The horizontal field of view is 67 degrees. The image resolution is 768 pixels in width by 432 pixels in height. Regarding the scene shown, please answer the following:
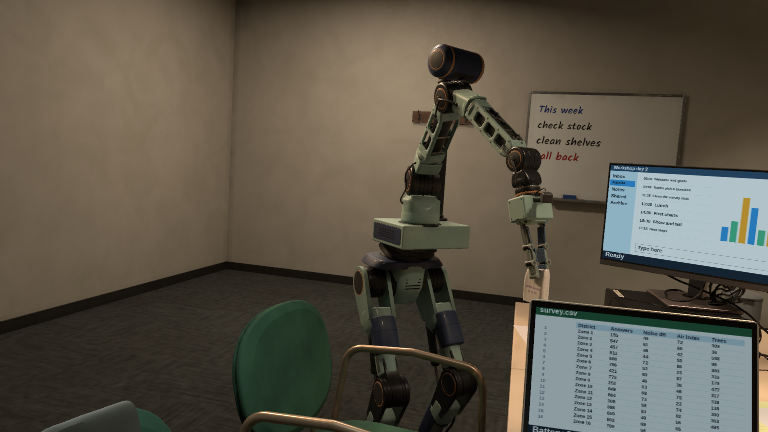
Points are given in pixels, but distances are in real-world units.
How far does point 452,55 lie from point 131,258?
138.76 inches

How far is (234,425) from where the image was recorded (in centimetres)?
253.5

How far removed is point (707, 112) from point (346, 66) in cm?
304.4

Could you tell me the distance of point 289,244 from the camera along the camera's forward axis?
5663 mm

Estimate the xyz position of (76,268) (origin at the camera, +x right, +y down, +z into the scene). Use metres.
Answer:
(-2.144, 0.366, 4.043)

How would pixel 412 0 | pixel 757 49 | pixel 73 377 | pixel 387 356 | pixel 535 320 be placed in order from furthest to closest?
pixel 412 0 → pixel 757 49 → pixel 73 377 → pixel 387 356 → pixel 535 320

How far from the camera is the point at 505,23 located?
4917 millimetres

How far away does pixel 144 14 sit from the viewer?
4.46 meters

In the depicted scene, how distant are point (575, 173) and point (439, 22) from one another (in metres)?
1.76

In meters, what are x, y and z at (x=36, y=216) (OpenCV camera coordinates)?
(-2.216, 0.003, 3.697)

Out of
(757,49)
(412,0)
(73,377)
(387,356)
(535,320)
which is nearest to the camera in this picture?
(535,320)

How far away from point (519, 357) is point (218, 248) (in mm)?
4756

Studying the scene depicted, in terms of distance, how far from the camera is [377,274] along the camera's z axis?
2012 millimetres

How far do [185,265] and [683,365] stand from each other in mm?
4894

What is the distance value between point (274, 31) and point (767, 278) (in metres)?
4.94

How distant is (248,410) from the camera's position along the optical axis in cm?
128.3

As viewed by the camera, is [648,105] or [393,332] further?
[648,105]

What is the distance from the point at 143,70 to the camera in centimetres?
450.7

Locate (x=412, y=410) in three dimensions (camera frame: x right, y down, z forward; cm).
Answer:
(13.8, 93.9, 280.0)

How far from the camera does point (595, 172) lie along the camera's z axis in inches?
188.25

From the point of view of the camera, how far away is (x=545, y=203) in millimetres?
1443

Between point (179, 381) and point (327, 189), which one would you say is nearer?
point (179, 381)
